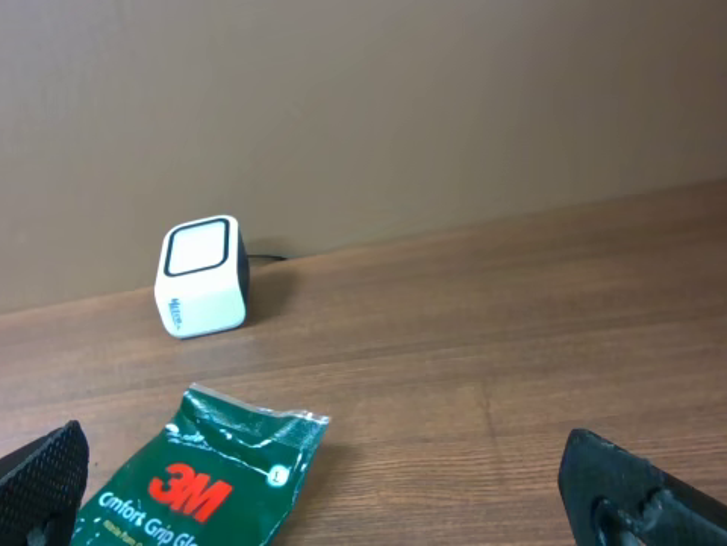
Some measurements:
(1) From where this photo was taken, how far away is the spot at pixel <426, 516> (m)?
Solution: approximately 0.281 m
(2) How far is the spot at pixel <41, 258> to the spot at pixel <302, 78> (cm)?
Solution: approximately 42.6 cm
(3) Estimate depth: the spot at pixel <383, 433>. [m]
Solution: approximately 0.342 m
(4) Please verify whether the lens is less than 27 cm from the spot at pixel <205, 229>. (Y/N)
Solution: N
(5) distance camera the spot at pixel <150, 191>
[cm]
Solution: approximately 59.0 cm
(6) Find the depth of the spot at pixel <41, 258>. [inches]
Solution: approximately 24.7 in
